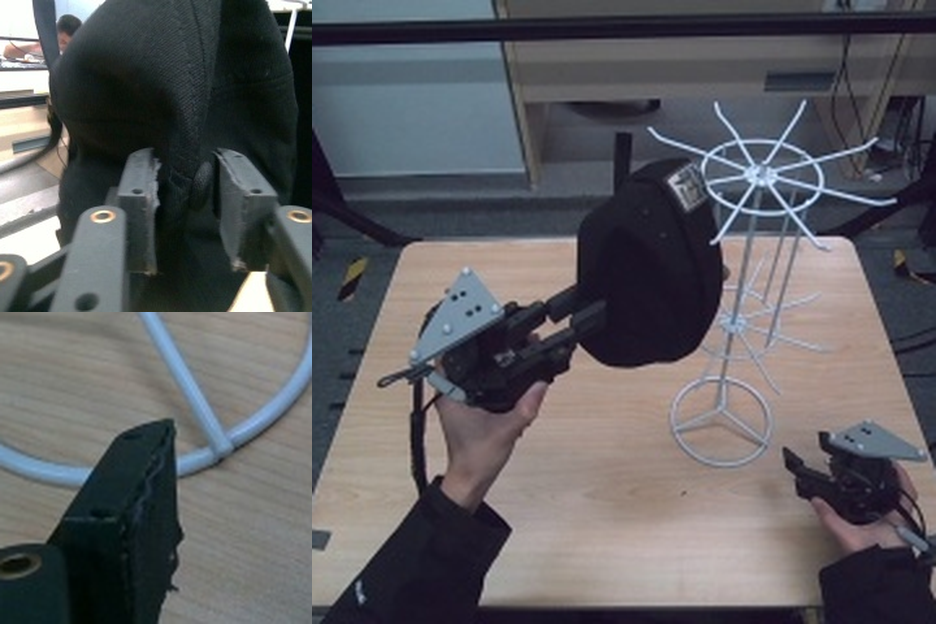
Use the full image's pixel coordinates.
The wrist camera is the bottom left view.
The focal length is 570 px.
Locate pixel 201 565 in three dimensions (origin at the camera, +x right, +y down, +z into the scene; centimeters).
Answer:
(1.2, 2.5, 15.1)

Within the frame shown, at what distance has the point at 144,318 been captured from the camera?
0.176 m

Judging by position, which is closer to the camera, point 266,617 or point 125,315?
point 266,617

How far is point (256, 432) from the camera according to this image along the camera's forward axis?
168 millimetres

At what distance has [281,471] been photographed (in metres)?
0.162

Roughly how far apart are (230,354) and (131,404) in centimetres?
3.8

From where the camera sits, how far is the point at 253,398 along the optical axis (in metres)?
0.178

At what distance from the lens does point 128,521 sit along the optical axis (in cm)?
7.4

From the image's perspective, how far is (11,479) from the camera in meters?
0.176

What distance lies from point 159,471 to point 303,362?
10.5 centimetres

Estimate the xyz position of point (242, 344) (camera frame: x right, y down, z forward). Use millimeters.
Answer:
(30, -43, 192)

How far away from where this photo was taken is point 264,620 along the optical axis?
0.140m

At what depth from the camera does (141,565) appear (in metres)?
0.079

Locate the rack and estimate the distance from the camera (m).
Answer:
(152, 320), 0.175 m

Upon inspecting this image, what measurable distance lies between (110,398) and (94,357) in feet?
0.067

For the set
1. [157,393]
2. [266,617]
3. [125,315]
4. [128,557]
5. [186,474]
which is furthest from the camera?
[125,315]
